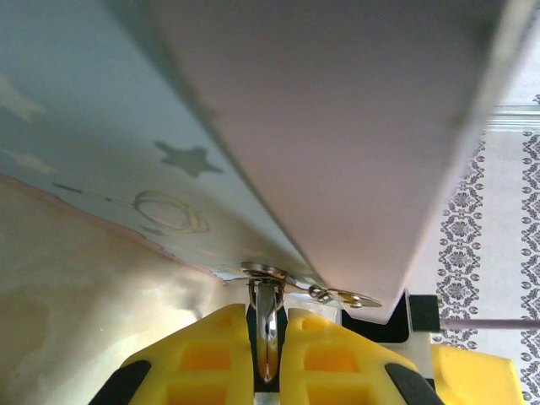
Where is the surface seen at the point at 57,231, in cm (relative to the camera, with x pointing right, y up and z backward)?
(-4.8, -0.6, -7.6)

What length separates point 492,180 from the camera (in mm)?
650

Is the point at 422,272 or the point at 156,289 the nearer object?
the point at 156,289

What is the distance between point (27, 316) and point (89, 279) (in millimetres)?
16

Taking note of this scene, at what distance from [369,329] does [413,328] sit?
0.025 metres

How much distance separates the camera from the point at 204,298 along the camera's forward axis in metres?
0.143

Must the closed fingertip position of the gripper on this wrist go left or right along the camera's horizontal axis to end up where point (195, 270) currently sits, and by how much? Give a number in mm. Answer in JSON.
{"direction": "left", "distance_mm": 29}

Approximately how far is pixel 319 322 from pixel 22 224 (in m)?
0.070

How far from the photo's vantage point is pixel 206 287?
144mm

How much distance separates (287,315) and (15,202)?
0.217 feet

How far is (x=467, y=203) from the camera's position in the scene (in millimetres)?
652

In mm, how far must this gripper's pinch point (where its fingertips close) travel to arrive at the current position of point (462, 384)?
68

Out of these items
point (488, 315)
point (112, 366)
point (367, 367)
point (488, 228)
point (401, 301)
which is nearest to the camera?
point (367, 367)

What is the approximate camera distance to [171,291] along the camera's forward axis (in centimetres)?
12.0

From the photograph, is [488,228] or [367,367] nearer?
[367,367]

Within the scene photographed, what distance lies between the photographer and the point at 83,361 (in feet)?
0.284

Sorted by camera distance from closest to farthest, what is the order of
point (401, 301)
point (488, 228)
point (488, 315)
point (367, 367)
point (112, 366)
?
point (367, 367) → point (112, 366) → point (401, 301) → point (488, 315) → point (488, 228)

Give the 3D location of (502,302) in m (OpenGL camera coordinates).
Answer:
(0.424, -0.173, -0.585)

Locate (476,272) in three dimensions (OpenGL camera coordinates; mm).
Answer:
(394, -126, -611)

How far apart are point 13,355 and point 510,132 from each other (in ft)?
2.727

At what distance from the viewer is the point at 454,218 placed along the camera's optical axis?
0.651m

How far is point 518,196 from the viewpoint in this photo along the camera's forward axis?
0.627m

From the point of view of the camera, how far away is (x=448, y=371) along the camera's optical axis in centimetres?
10.7

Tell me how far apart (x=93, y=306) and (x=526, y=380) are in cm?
71.1

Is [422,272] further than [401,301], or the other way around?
[422,272]

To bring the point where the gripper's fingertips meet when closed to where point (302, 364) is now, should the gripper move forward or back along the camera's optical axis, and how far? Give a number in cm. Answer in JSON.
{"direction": "back", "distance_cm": 3.0}

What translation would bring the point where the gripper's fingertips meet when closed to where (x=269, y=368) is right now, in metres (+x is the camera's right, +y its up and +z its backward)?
(0.000, -0.004, 0.016)
